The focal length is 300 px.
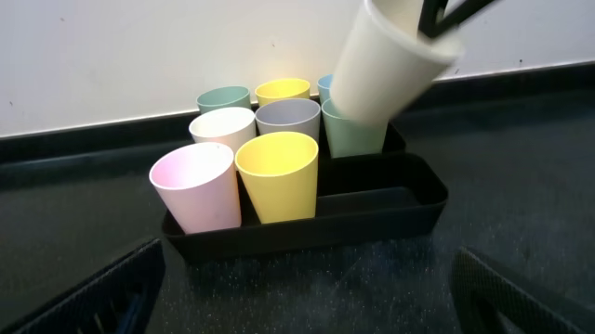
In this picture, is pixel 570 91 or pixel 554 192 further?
pixel 570 91

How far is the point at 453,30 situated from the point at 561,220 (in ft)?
0.70

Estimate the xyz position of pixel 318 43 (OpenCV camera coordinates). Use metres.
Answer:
(0.041, -0.185, 0.445)

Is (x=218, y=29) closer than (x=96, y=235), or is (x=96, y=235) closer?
(x=96, y=235)

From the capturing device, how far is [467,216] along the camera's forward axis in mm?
297

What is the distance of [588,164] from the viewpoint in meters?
0.34

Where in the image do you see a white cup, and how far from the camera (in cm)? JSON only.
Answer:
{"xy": [390, 60], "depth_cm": 18.7}

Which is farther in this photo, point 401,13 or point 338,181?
point 338,181

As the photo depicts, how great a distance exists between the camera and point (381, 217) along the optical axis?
0.26 m

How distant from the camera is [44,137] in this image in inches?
19.20

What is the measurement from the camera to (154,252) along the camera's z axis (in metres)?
0.10

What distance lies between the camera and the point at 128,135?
1.623 feet

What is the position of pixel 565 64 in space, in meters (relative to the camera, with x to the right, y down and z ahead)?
(0.442, -0.167, 0.480)

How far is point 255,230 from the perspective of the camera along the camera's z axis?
25.9 centimetres

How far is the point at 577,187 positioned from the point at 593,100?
270 millimetres

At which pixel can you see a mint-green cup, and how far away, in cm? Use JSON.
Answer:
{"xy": [353, 134], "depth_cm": 32.2}

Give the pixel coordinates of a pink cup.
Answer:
(193,186)

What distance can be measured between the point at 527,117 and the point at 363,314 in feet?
1.36

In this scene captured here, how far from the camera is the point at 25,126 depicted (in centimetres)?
49.2

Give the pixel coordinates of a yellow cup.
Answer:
(277, 172)

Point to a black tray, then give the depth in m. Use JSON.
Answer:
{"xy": [373, 212], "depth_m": 0.256}

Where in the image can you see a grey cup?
[289, 117]

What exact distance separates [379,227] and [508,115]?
343mm
